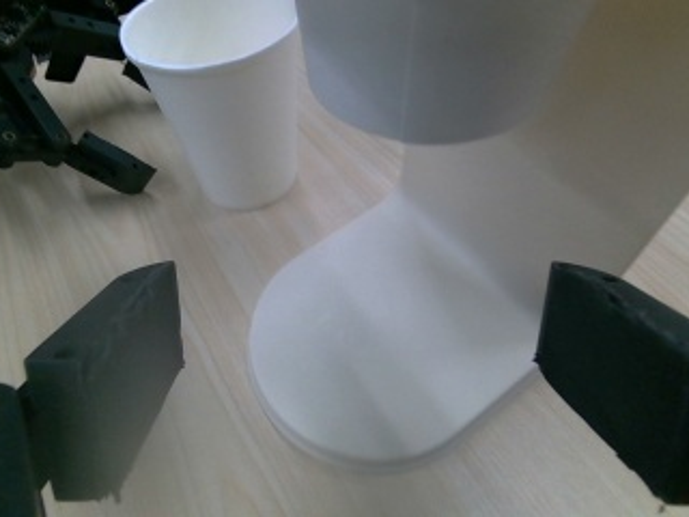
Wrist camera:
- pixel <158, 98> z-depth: 199 millimeters
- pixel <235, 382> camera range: 194 millimeters
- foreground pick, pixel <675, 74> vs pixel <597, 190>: Pixel <675, 74>
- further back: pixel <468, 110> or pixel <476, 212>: Pixel <476, 212>
